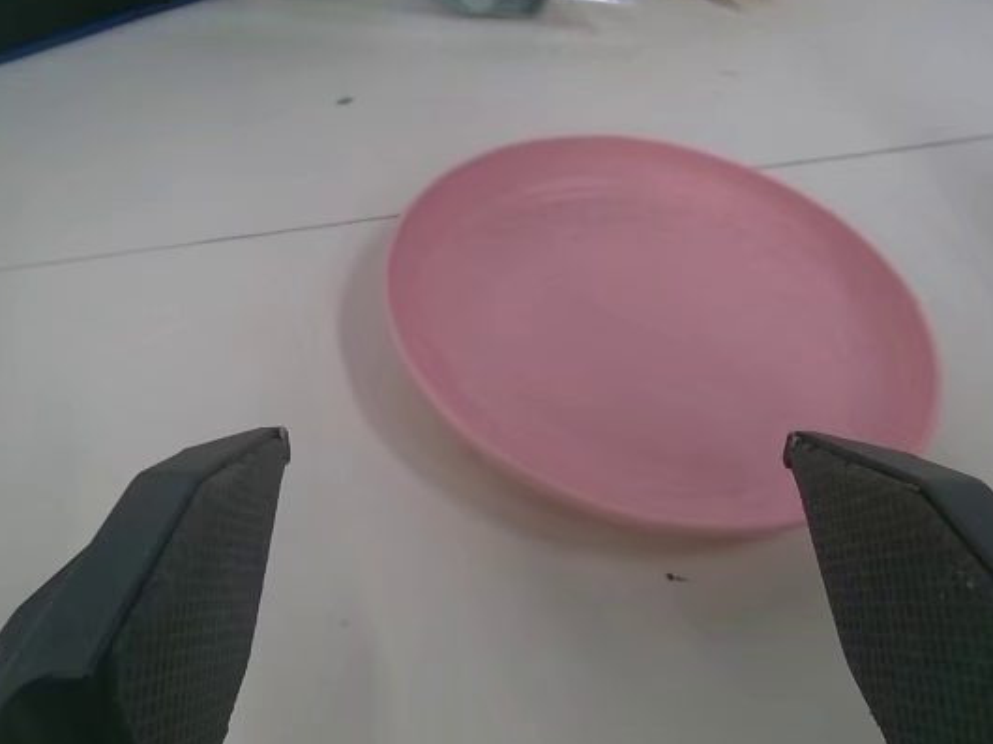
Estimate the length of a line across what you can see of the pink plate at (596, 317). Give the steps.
Physical span ~ 19.9 cm
Edge pixels: (388, 255), (933, 419)
Span in pixels = sqrt((933 - 388)**2 + (419 - 255)**2) = 569 px
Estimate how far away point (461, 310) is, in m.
0.28
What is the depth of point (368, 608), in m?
0.21
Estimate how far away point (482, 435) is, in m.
0.22
